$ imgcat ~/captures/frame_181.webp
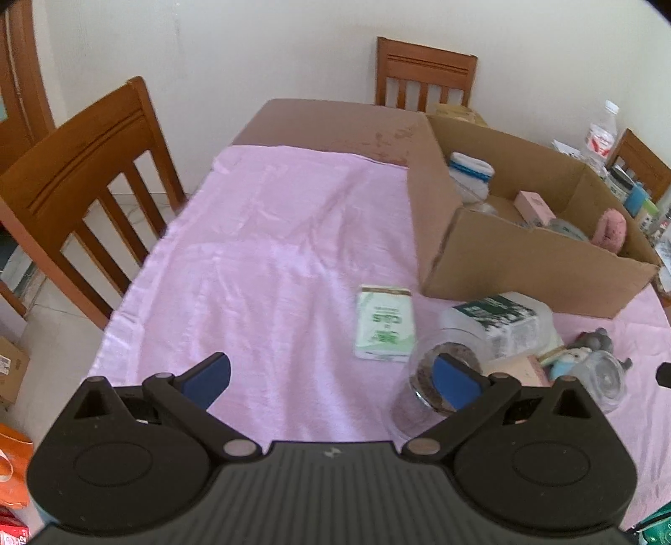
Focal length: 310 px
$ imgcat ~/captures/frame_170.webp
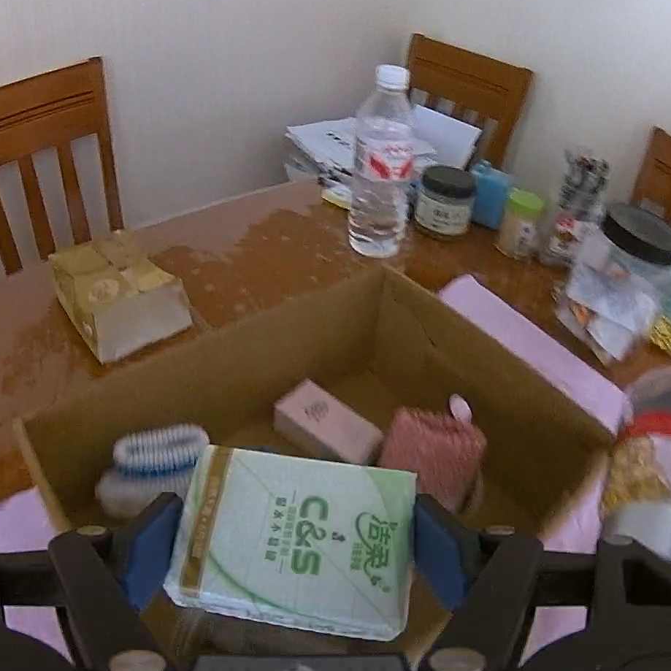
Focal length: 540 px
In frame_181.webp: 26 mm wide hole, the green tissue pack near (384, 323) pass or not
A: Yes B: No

B

